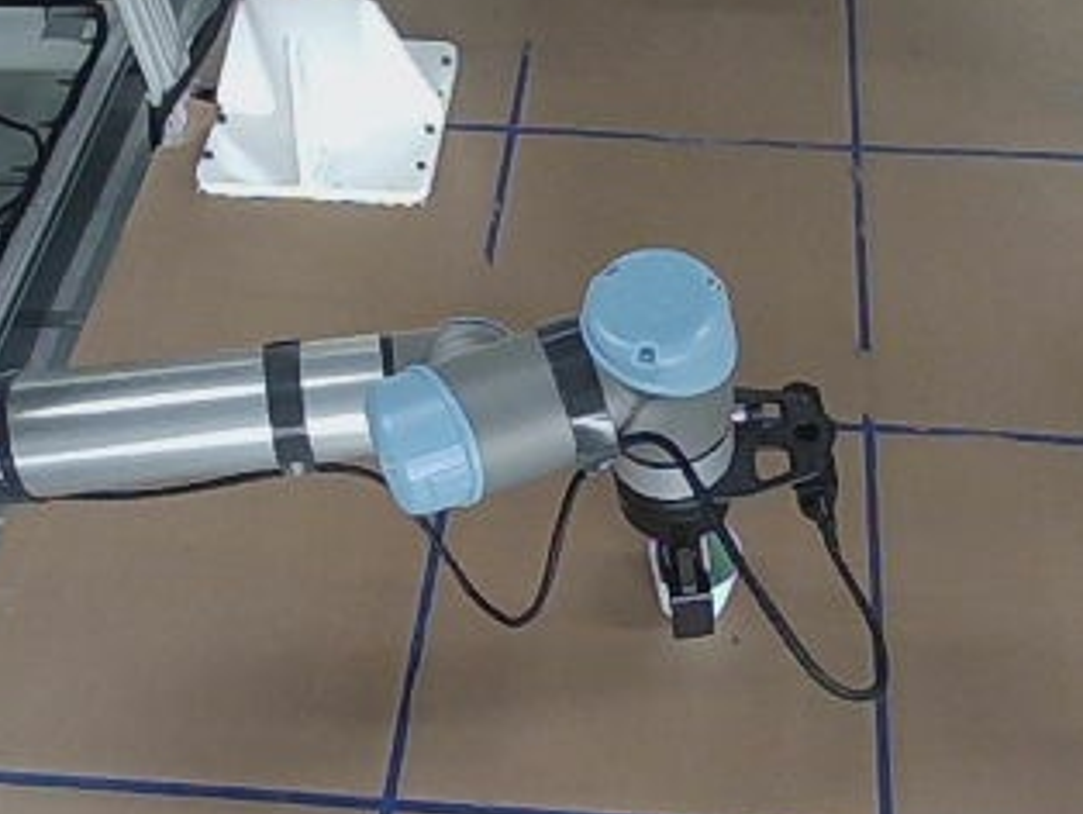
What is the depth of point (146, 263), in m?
1.361
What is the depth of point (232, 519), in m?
1.180
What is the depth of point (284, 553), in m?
1.156
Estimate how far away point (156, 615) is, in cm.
112.2
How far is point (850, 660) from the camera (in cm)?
109.0
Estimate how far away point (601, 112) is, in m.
1.506
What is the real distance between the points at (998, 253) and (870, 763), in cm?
61.1
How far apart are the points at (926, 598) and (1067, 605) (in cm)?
12.4
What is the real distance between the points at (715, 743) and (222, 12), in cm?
91.7
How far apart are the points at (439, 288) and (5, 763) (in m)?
0.609
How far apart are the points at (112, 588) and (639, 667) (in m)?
0.477
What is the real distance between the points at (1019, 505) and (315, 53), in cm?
84.5
